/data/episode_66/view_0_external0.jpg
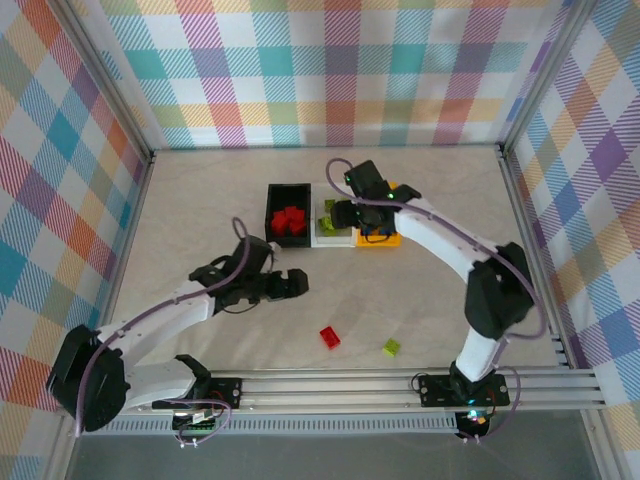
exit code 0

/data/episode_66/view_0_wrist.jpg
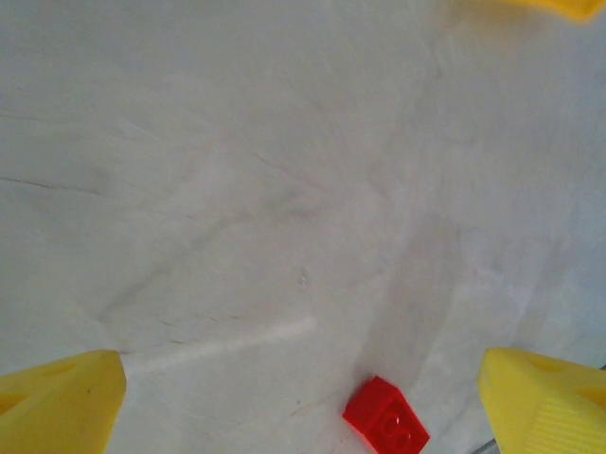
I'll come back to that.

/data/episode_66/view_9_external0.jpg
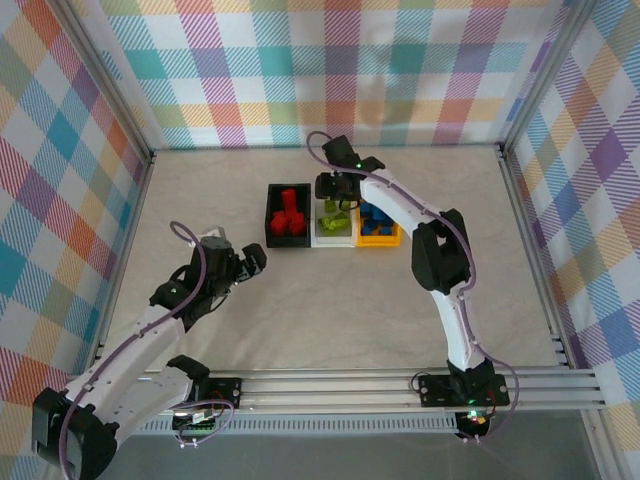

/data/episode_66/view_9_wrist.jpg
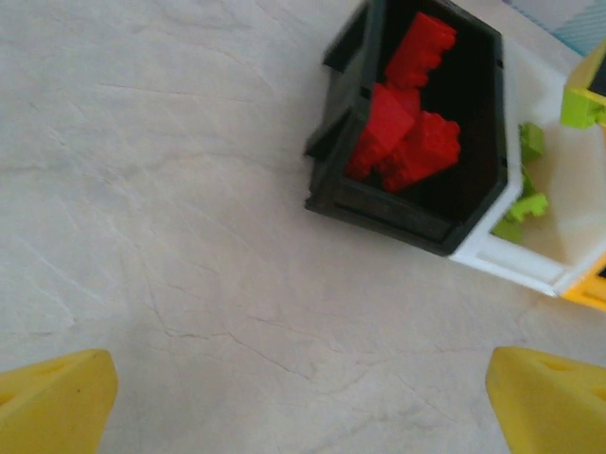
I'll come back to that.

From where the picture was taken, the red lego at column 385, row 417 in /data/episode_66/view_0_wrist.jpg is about 20 cm away.
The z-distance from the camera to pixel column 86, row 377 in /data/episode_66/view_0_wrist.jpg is 8 cm.
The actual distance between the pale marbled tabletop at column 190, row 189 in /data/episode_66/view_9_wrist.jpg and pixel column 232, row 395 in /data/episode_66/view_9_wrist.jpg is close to 13 cm.
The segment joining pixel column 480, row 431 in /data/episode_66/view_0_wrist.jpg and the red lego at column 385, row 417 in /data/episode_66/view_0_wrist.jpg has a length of 14 cm.
